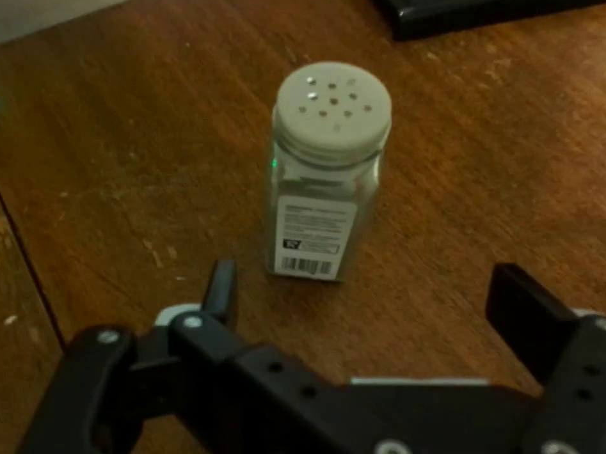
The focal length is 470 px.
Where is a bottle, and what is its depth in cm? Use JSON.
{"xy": [333, 104], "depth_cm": 15.9}
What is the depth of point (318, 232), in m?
0.194
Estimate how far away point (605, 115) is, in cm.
30.1
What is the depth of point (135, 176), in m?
0.270
